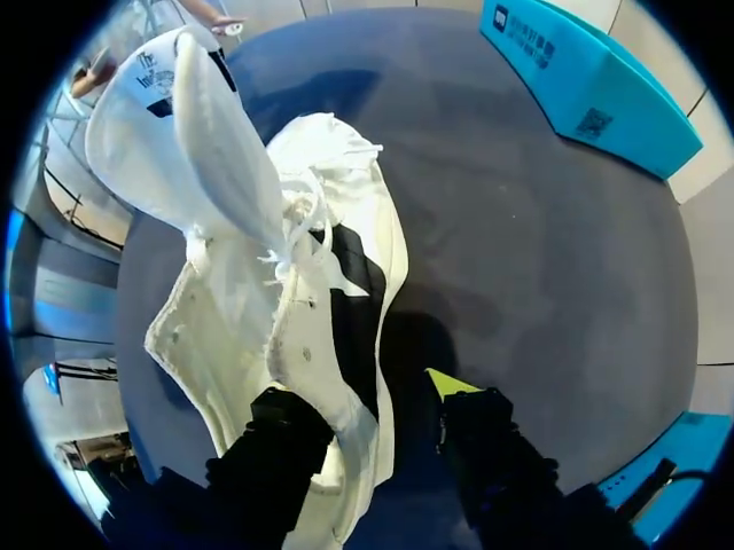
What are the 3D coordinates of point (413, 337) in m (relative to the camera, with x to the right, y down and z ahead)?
(0.021, 0.038, 0.163)

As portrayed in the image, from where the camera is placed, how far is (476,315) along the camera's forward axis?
162mm

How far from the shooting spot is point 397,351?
0.162m

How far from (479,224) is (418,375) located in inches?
4.82

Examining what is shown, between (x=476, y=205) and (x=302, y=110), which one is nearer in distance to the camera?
(x=476, y=205)

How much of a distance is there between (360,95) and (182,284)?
0.265m

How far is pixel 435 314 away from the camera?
16.5 centimetres

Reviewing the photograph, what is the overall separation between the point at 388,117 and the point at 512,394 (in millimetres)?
273

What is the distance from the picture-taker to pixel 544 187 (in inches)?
6.92

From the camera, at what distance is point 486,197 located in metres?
0.178

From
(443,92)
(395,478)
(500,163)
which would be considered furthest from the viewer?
(443,92)

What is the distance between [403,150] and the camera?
193mm

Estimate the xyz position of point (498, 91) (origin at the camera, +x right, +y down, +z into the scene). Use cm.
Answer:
(14.5, -24.0, 20.6)

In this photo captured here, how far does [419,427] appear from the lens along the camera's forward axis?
150 millimetres

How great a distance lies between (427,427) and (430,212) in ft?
0.531

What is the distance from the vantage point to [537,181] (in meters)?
0.177

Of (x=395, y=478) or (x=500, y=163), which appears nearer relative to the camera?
(x=395, y=478)

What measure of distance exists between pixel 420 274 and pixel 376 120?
0.536 ft

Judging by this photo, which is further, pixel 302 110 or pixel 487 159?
pixel 302 110

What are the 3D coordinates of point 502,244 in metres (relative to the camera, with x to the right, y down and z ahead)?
(0.093, -0.029, 0.169)

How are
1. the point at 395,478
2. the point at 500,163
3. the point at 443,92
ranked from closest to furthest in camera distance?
the point at 395,478 < the point at 500,163 < the point at 443,92

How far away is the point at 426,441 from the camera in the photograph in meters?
0.147

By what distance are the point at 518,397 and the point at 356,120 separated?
289mm
